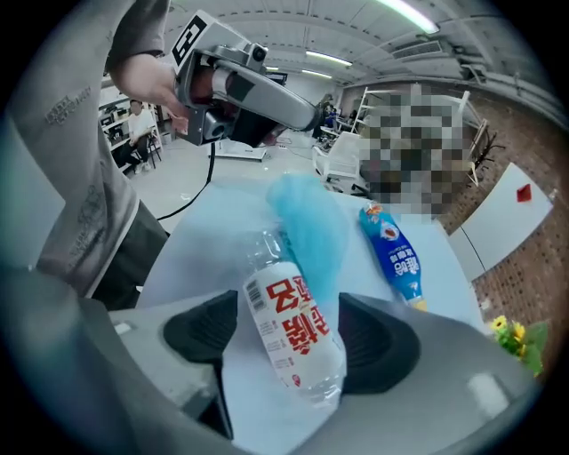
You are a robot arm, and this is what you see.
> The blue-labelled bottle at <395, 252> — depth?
Roughly 18.9cm.
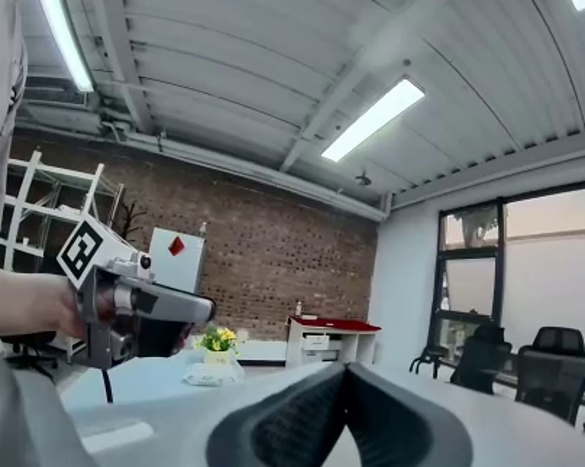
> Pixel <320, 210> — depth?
Roughly 351.1cm.
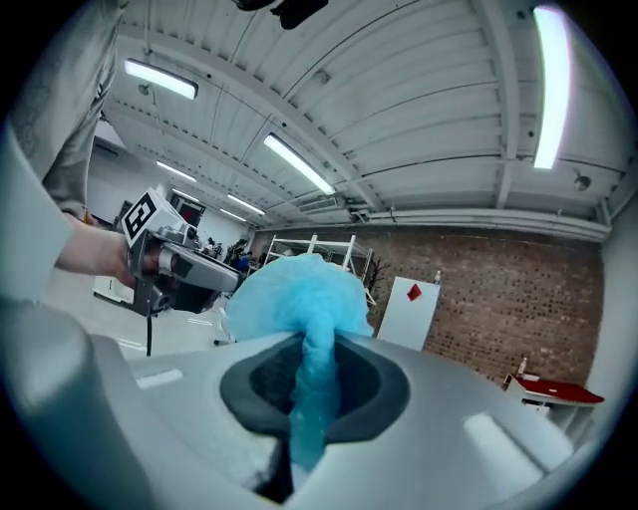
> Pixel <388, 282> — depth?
Roughly 239.0cm.
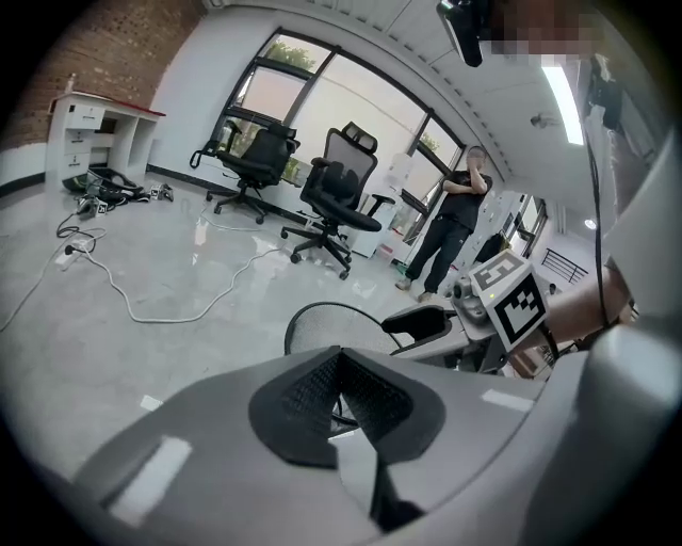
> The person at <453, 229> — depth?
Roughly 139.7cm.
